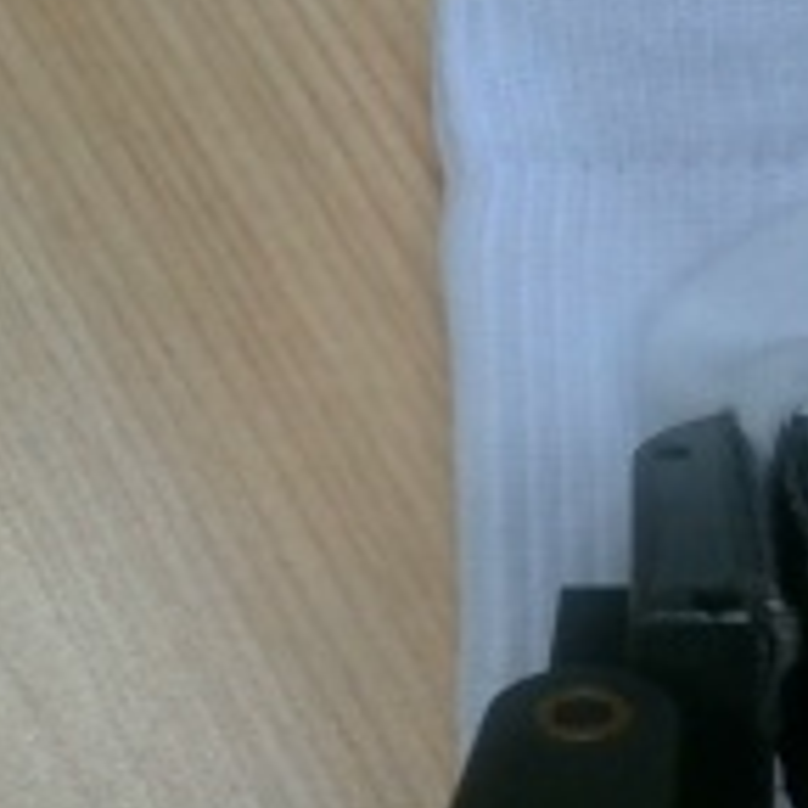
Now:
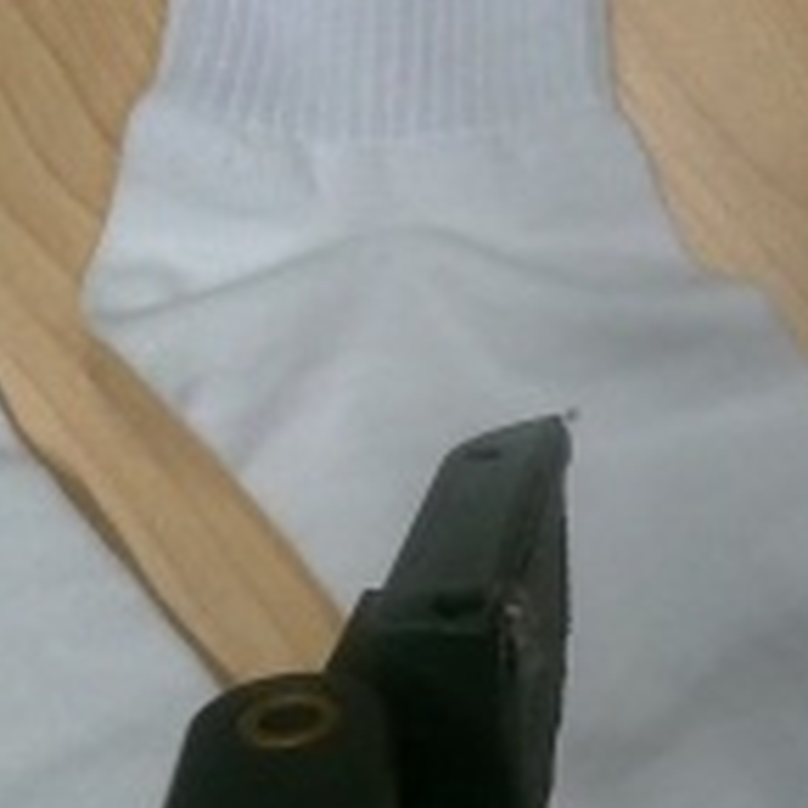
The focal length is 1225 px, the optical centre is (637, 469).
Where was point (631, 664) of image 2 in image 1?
out of view
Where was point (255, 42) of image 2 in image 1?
out of view
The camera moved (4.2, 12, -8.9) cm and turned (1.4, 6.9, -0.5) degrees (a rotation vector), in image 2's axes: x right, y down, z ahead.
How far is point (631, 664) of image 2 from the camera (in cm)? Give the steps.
In image 1: out of view, so can't triangulate
Estimated depth ~ 18.4 cm
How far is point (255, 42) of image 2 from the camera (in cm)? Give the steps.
In image 1: out of view, so can't triangulate
Estimated depth ~ 19.7 cm
